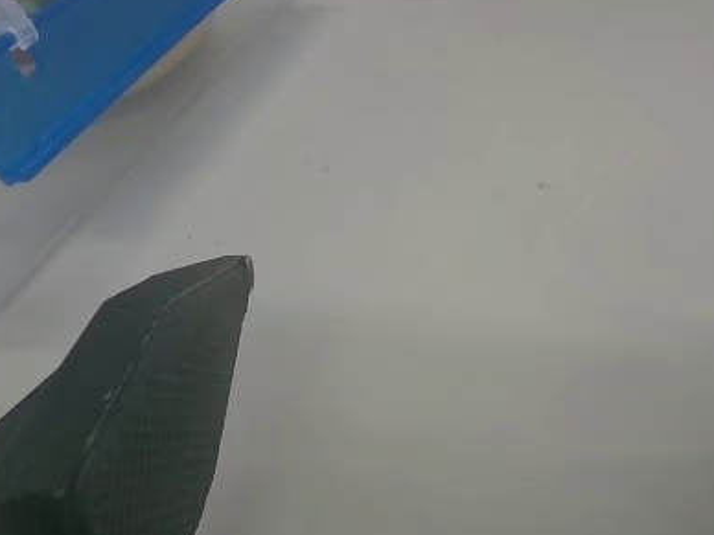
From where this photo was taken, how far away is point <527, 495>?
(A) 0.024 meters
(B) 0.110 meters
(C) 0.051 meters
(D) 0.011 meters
B
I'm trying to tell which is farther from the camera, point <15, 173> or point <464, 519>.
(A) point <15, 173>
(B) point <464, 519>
A
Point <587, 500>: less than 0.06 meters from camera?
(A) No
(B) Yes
A
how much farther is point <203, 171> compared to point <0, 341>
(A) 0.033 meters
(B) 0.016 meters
A
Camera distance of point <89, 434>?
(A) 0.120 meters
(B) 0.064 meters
B
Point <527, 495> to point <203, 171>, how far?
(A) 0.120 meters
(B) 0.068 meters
A
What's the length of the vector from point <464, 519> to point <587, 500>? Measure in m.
0.019 meters
